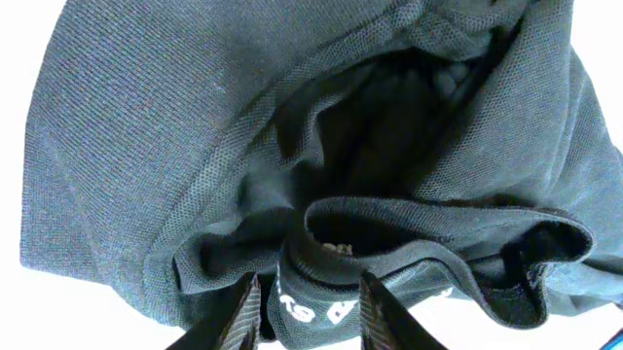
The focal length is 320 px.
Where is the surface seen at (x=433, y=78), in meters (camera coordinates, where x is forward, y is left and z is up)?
(0.104, -0.040, 0.032)

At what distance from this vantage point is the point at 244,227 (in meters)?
0.12

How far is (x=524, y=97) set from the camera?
9.2 cm

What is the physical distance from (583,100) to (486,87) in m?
0.07

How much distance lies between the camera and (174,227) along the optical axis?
9.2 cm

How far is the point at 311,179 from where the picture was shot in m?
0.11

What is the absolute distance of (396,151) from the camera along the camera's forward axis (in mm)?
105

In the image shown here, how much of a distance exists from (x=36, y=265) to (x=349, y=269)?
0.370 feet

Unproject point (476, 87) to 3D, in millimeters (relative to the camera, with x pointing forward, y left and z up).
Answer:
(94, -49, 26)

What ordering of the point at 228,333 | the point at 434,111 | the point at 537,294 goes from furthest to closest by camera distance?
the point at 537,294, the point at 434,111, the point at 228,333

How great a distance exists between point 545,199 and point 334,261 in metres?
0.10

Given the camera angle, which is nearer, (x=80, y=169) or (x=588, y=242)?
(x=80, y=169)

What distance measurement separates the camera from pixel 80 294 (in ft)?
0.43

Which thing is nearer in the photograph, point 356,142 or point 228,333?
point 228,333

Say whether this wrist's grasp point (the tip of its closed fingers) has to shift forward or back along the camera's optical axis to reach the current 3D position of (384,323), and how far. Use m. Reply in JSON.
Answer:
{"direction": "back", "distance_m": 0.031}

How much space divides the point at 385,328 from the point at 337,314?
5.0cm

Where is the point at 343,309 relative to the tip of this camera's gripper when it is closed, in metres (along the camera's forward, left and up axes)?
(0.013, -0.012, -0.012)

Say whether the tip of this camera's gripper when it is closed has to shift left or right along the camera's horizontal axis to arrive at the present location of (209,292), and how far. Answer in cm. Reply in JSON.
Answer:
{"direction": "left", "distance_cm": 3.9}

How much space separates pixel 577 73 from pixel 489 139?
2.40 inches

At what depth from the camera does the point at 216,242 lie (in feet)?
0.39

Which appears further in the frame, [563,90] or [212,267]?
[212,267]

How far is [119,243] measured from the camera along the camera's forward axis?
9.4 centimetres

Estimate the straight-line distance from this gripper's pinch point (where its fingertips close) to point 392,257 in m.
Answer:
0.03

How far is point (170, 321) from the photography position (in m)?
0.12

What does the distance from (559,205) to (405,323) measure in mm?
122

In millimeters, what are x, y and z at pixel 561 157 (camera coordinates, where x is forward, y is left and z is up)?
(117, -93, 7)

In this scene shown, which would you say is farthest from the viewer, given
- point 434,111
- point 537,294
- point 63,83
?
point 537,294
